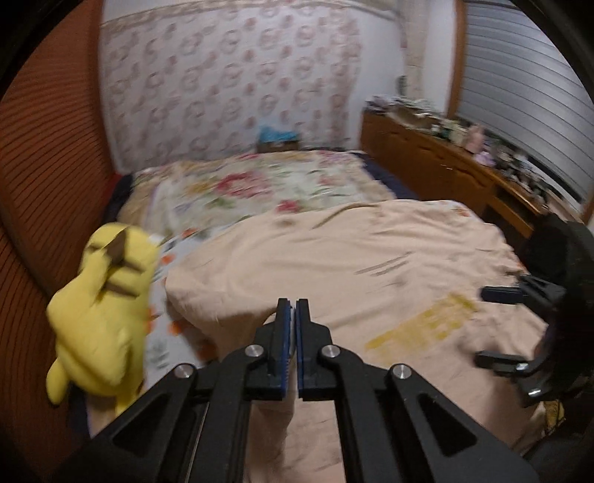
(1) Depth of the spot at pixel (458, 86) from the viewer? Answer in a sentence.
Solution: I'd estimate 120cm.
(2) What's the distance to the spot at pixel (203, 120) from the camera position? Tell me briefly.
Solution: Approximately 158cm.
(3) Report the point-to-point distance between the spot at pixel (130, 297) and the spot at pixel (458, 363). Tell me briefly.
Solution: About 55cm apart.
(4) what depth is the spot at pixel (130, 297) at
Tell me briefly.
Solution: Maybe 37cm.
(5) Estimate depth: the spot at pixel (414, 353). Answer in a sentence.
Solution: It's roughly 20cm from the lens.
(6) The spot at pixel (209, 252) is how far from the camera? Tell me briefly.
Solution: Maybe 30cm.
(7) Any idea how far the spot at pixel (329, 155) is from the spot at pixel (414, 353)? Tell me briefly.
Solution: Looks like 136cm.
